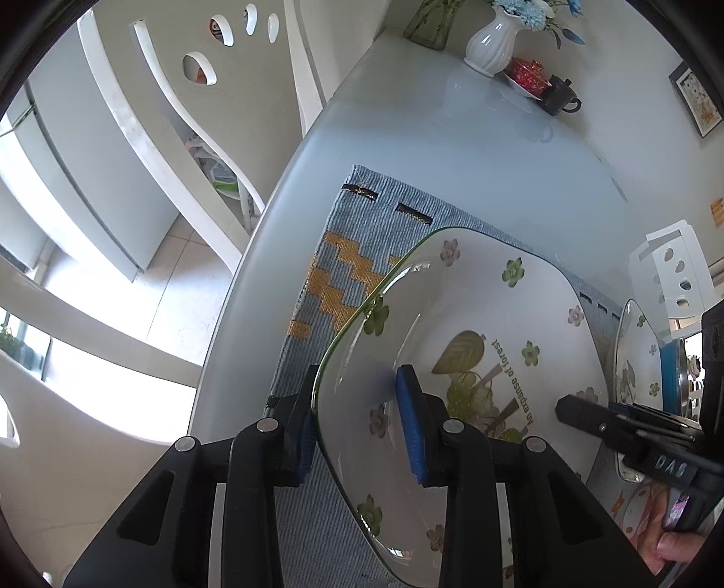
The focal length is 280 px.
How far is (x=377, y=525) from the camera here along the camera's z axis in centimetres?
8.2

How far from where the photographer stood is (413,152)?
20.0 centimetres

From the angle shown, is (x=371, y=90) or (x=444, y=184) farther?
(x=371, y=90)

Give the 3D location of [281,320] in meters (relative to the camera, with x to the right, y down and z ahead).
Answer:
(-0.037, 0.009, 0.130)

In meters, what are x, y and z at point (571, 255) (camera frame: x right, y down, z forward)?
(0.217, -0.047, 0.220)

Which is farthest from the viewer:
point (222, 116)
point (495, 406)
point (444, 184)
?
point (222, 116)

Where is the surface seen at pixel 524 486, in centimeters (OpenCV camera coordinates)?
(4.5, 5.0, 5.3)

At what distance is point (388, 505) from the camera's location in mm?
92

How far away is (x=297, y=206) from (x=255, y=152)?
0.689 feet

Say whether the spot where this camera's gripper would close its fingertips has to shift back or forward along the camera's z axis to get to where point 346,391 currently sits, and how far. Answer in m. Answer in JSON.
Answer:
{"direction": "back", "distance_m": 0.027}

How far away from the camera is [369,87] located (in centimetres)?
23.0

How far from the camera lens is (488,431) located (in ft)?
0.43

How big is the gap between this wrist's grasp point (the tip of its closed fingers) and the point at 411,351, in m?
0.03

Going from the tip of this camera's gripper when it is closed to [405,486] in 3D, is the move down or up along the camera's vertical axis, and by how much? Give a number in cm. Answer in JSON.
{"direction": "down", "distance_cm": 4.8}

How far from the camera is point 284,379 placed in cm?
12.1

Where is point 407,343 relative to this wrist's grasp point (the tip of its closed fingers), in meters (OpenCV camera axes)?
(0.023, -0.015, 0.000)

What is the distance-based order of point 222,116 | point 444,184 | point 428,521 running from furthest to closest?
point 222,116
point 444,184
point 428,521

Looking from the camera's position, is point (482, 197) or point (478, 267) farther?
point (482, 197)

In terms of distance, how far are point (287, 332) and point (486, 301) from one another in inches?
4.37

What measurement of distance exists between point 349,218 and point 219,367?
10.6cm

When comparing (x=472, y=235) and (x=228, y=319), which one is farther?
(x=472, y=235)

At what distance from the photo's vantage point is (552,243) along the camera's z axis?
0.21 m

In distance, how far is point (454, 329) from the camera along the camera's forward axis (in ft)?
0.47

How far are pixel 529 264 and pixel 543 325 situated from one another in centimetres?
4.1

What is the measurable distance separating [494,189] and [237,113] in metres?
0.28

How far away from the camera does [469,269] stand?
0.480 ft

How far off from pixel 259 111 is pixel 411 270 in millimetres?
305
